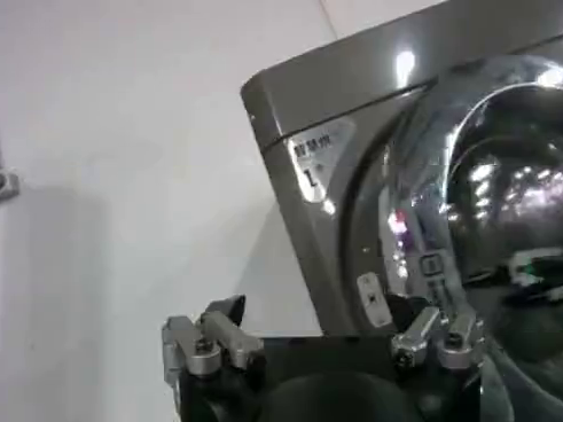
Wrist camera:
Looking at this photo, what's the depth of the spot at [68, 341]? About 56 inches
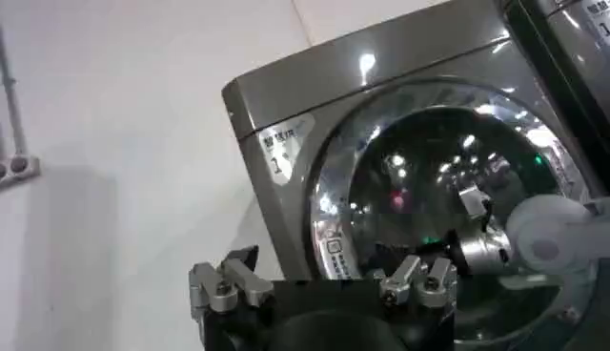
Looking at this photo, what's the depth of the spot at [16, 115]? About 60 inches
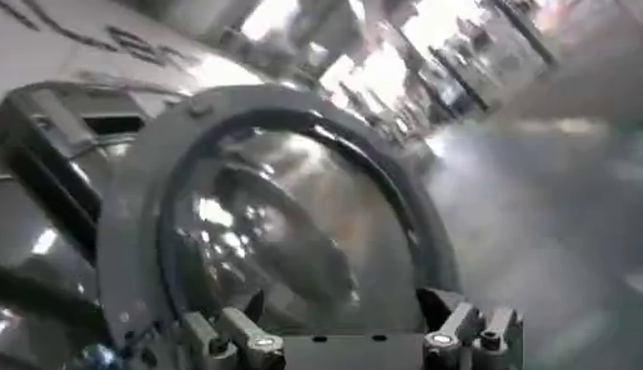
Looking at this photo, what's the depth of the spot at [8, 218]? About 18 inches
